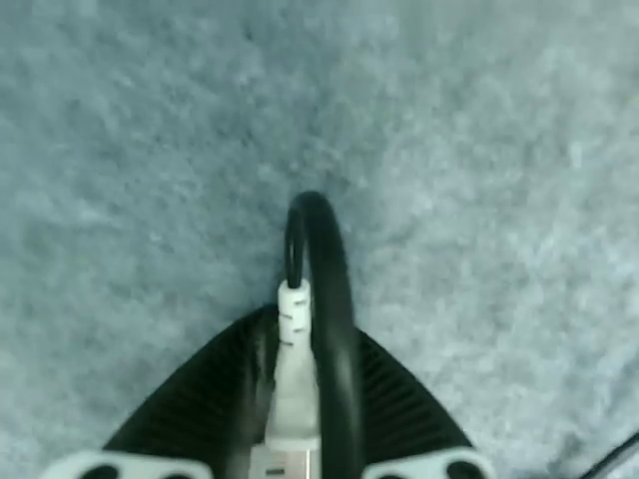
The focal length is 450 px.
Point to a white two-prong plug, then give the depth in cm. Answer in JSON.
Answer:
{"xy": [292, 330], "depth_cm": 11.8}

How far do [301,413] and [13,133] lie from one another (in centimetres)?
10.7

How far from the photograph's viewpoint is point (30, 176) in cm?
12.8

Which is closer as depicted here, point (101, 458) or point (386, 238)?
point (101, 458)

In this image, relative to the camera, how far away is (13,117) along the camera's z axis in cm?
12.0

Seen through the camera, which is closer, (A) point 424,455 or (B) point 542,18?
(A) point 424,455

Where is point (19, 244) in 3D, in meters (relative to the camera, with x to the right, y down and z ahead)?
(-0.095, 0.001, 0.138)

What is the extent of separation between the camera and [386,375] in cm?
10.0

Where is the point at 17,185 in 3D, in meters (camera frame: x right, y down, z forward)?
(-0.090, -0.016, 0.129)

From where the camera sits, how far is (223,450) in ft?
0.27

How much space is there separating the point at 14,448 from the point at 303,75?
0.611ft

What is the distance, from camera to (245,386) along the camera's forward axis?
0.328 ft

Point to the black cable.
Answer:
(324, 259)

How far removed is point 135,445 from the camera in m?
0.08

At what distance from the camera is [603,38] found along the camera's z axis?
113 mm

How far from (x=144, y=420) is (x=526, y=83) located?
0.387 feet

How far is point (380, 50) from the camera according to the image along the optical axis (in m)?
0.11

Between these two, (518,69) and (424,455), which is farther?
(518,69)
